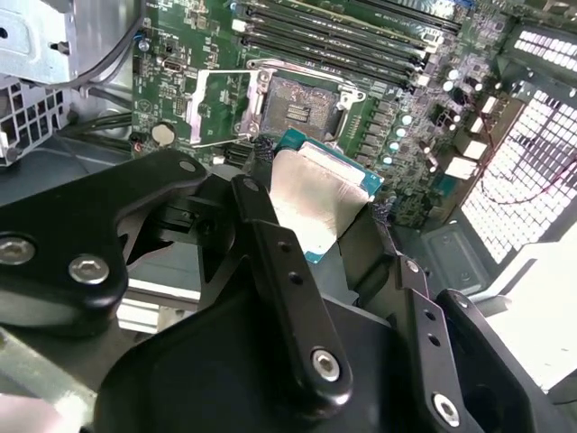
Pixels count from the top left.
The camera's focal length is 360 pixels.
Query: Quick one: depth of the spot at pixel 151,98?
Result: roughly 31.0 cm
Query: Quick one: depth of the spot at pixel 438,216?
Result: roughly 34.5 cm
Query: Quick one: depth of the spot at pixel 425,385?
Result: roughly 6.9 cm
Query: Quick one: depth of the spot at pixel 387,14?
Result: roughly 26.6 cm
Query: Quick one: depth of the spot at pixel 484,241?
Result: roughly 28.5 cm
